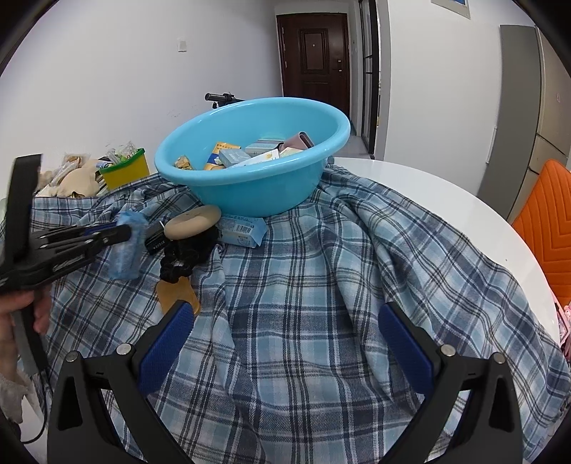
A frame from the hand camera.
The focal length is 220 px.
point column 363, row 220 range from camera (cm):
26.9
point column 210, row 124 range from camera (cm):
38.4
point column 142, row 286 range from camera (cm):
24.3
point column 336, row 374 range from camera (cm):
15.8
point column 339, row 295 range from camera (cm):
22.3
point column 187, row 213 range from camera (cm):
28.8
